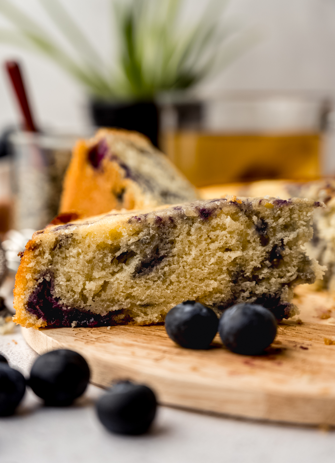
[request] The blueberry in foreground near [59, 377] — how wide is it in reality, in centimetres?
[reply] roughly 1.6 cm
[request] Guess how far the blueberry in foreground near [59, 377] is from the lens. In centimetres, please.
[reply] Close to 19.4 cm.
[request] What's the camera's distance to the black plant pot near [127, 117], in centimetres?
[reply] 42.0 cm, roughly.
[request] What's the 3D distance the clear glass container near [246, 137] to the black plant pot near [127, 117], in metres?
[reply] Roughly 0.076 m.
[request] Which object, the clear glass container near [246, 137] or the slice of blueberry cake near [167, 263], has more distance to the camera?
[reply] the clear glass container
